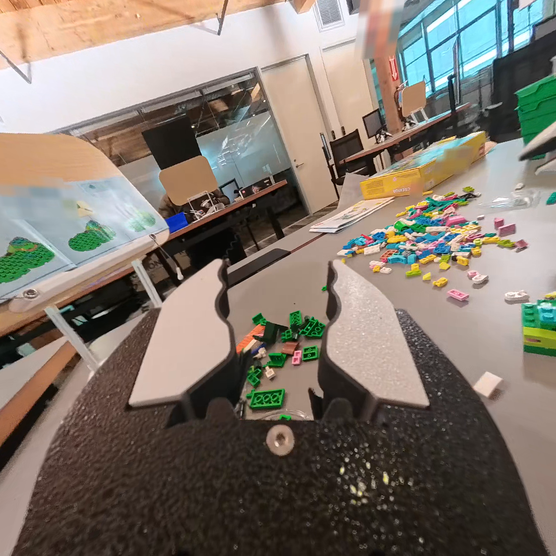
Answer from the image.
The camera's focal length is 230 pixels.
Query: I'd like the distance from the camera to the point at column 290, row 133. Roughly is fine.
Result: 4.0m
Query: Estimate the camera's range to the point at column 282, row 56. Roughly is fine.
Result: 3.7m
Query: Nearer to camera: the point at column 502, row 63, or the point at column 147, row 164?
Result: the point at column 502, row 63
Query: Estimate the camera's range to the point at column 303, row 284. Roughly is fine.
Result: 0.4m
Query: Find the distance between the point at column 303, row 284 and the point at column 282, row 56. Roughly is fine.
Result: 4.8m
